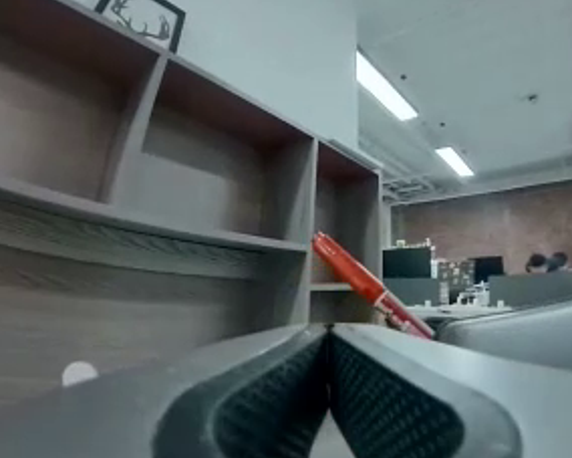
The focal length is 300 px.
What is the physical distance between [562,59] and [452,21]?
1.240 metres

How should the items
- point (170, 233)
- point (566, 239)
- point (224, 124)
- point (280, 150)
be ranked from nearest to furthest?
1. point (170, 233)
2. point (224, 124)
3. point (280, 150)
4. point (566, 239)

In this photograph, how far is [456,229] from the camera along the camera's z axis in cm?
491.3

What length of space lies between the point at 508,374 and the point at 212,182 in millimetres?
530

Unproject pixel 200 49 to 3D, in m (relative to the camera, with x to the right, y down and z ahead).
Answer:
(-0.179, -0.349, 0.530)

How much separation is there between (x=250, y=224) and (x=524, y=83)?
3226 millimetres

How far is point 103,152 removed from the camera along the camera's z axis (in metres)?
0.409

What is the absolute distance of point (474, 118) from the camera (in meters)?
3.005

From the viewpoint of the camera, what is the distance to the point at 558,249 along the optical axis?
371.3 cm

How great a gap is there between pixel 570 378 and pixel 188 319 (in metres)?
0.516

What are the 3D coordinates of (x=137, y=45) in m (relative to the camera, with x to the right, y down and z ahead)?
(-0.192, -0.220, 0.320)

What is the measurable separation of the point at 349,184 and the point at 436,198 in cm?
480.6

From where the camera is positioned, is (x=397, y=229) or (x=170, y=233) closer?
(x=170, y=233)

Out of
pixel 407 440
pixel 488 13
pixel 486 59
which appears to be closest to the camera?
pixel 407 440

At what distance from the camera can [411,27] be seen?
1866 mm

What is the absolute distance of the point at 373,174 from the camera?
0.717 metres

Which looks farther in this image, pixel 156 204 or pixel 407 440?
pixel 156 204

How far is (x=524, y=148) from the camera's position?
349.2 centimetres

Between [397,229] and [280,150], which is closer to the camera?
[280,150]

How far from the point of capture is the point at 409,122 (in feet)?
10.447

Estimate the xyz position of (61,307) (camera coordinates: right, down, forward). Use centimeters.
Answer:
(-29.9, 11.4, 36.9)

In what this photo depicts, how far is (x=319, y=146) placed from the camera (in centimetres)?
58.2

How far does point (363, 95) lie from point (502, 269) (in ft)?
11.464
